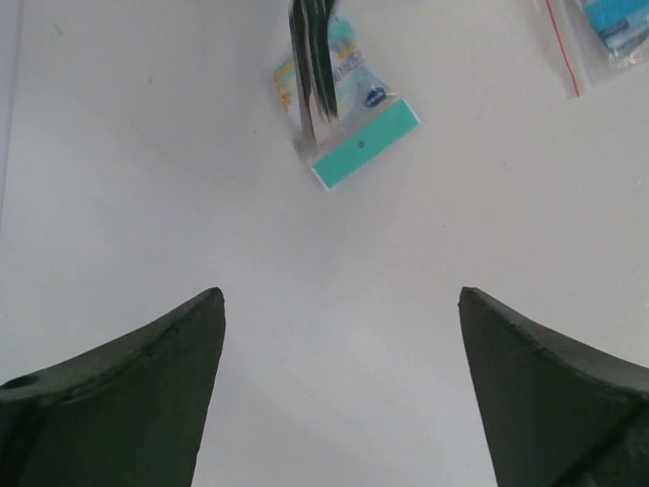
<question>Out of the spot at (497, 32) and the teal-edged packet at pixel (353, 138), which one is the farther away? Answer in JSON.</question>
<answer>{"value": "teal-edged packet at pixel (353, 138)"}</answer>
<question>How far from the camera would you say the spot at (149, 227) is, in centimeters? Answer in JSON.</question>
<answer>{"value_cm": 40.6}</answer>
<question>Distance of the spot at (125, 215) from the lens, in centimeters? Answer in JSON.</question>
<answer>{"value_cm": 41.8}</answer>
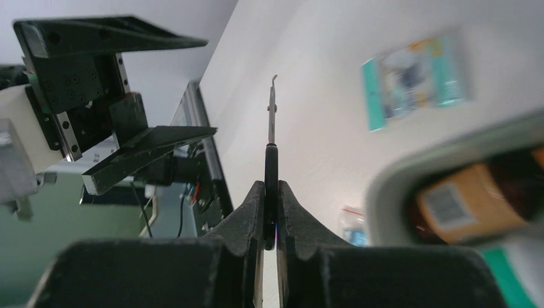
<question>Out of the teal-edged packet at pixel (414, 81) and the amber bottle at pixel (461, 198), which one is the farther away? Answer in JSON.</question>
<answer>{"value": "teal-edged packet"}</answer>
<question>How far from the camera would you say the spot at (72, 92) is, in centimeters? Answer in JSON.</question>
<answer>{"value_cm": 20.7}</answer>
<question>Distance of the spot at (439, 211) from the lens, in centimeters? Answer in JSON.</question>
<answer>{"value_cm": 18.9}</answer>
